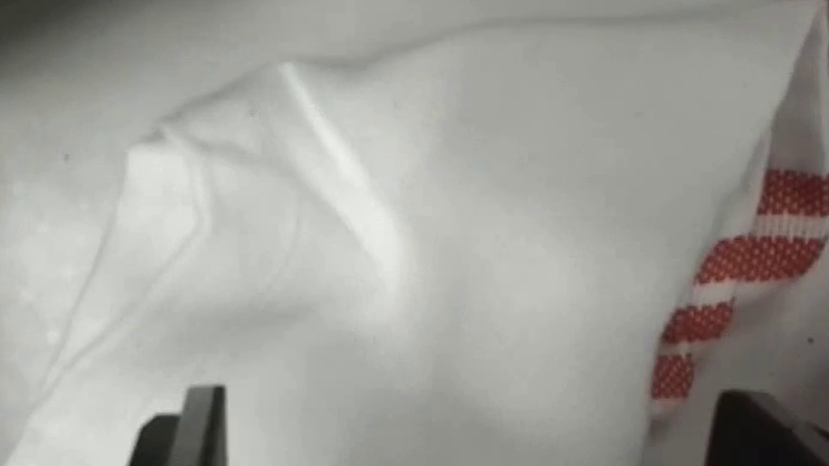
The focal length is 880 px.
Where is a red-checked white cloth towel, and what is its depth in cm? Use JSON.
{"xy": [422, 223], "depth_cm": 20.4}
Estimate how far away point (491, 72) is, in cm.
20.4
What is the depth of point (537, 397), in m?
0.201
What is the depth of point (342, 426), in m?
0.206
